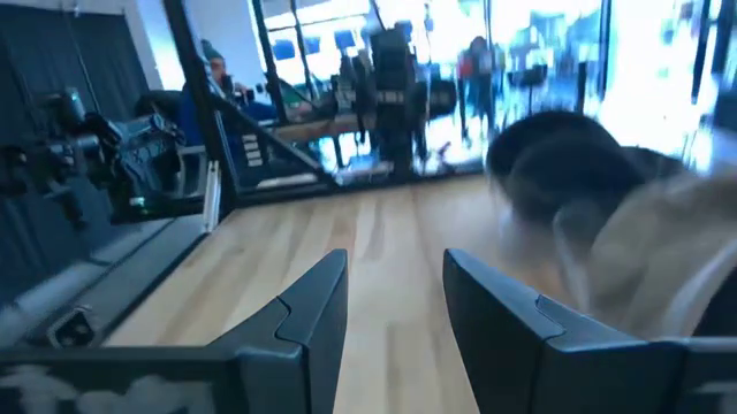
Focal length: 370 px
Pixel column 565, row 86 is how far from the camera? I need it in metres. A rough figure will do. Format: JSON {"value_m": 3.98}
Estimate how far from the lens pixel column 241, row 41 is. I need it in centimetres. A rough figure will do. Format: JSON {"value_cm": 366}
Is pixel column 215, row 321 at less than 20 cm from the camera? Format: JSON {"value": false}
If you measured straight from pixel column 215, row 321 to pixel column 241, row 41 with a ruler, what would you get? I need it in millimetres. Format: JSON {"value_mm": 3833}
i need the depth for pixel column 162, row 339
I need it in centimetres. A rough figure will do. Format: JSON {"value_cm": 41}
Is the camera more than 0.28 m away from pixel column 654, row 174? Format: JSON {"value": true}
